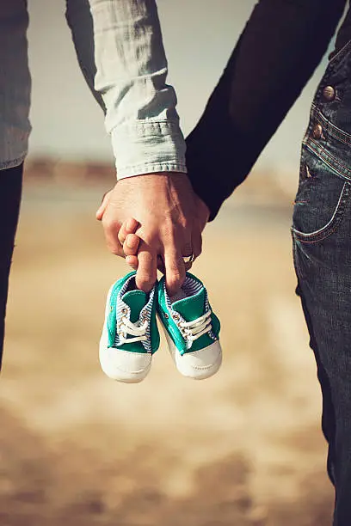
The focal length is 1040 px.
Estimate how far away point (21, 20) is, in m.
0.98
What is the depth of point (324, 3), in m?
0.97
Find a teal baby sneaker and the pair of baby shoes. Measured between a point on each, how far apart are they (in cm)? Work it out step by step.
Teal baby sneaker: at (129, 332), depth ≈ 100.9 cm
Pair of baby shoes: at (144, 335), depth ≈ 101.9 cm
Gap in the image plane ≈ 1.5 cm
Depth gap = 101.9 - 100.9 = 1.0 cm
Straight-line distance = √(gap in the image plane² + depth gap²) = √(1.5² + 1.0²) = 1.8 cm
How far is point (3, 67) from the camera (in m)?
0.98
